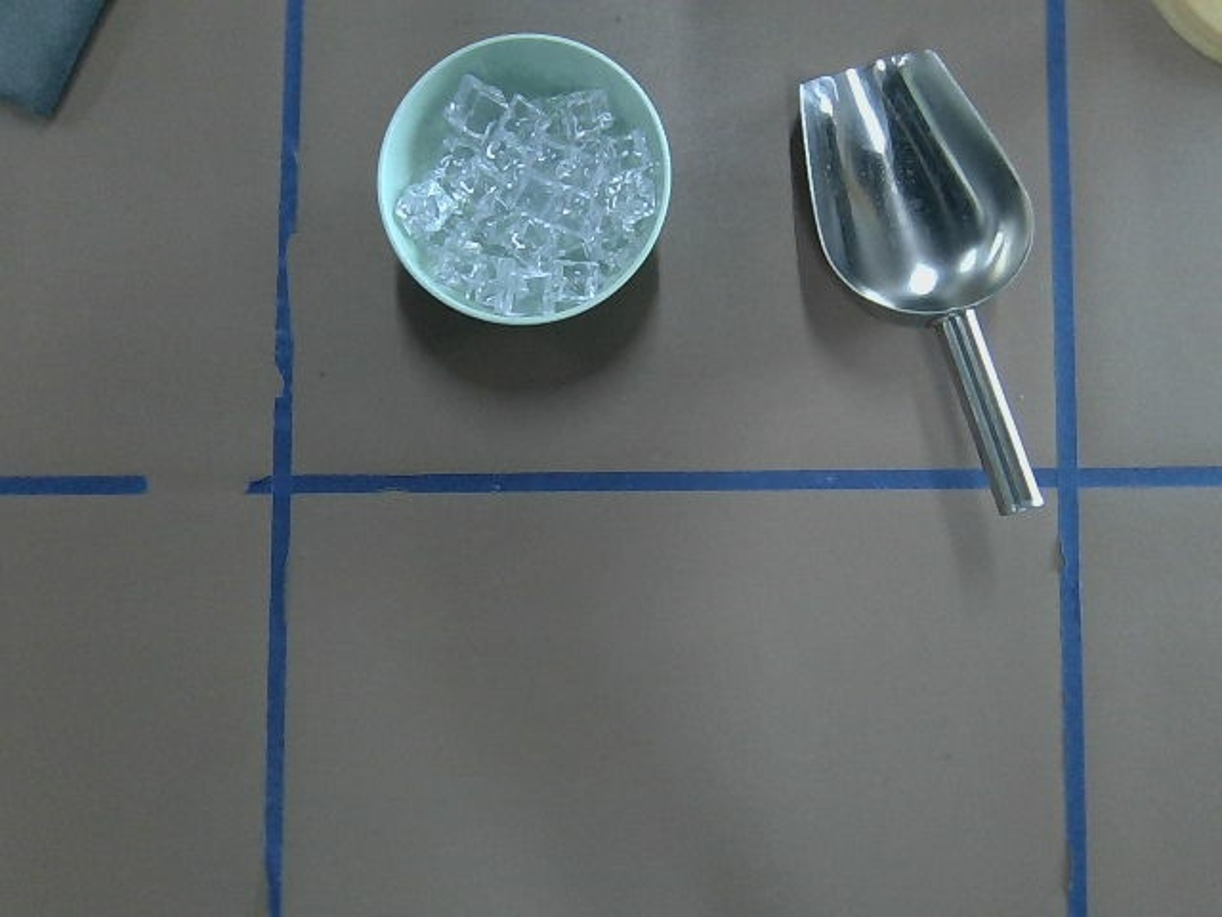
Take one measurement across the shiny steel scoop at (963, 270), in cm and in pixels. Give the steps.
True size ≈ 7.6 cm
Endpoints: (889, 314), (1032, 230)
Size in pixels = √((1032 − 889)² + (314 − 230)²) = 166 px
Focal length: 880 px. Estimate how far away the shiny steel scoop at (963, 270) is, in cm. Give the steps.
Distance from the camera = focal length × true size / size in pixels = 880 × 7.6 / 166 = 40.3 cm
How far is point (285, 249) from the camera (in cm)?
46.4
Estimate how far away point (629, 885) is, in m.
0.442
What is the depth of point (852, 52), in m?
0.456
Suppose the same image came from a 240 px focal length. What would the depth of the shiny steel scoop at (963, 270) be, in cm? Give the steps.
Distance from the camera = focal length × true size / size in pixels = 240 × 7.6 / 166 = 11.0 cm
